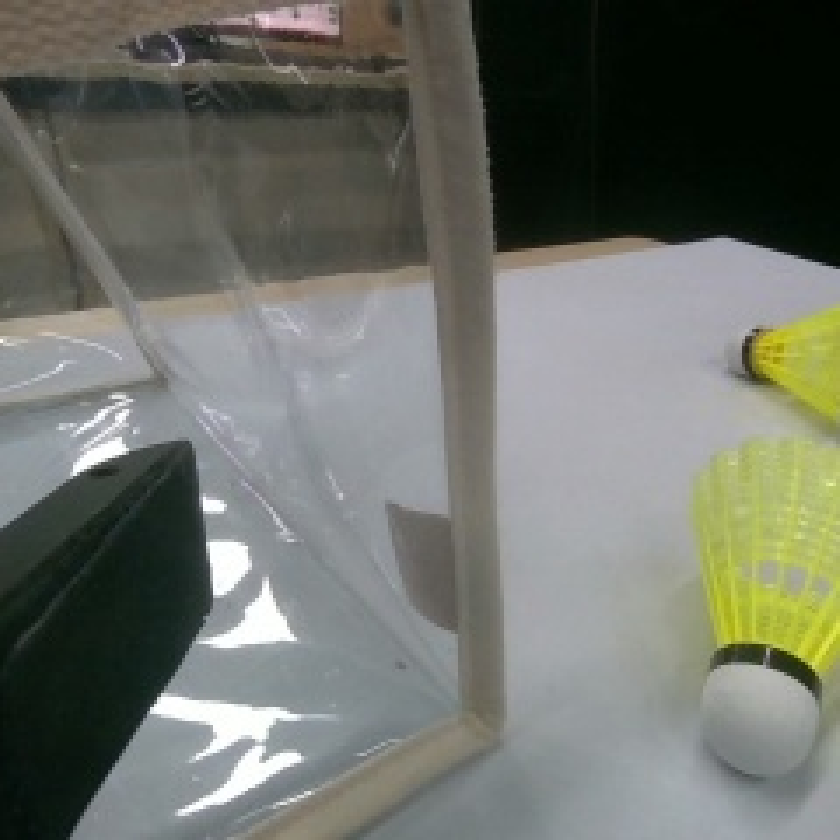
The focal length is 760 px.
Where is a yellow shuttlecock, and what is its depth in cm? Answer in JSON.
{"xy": [803, 512], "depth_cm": 20.3}
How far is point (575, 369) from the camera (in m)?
0.406
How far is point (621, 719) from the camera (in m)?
0.195
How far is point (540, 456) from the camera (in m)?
0.317
